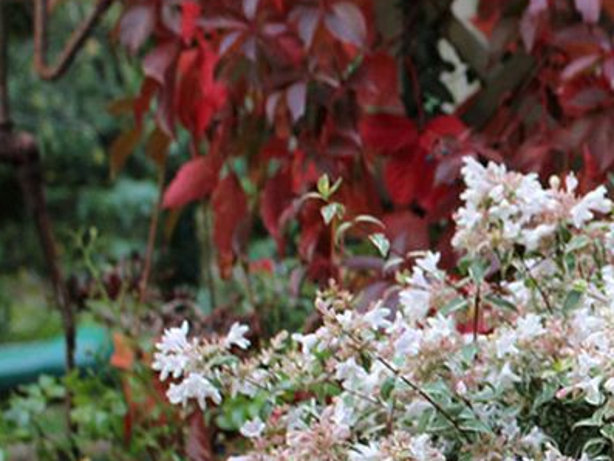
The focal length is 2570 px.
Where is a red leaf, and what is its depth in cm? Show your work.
Pixel: (228, 218)
Endpoints: (223, 273), (231, 174)
Span in pixels = √((231 - 223)² + (273 - 174)²) = 99 px
Physical span ≈ 11.1 cm
Distance = focal length × physical span / span in pixels = 2570 × 11.1 / 99 = 288.2 cm
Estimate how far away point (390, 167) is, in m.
2.737
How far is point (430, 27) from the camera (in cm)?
285.4
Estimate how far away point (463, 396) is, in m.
2.048
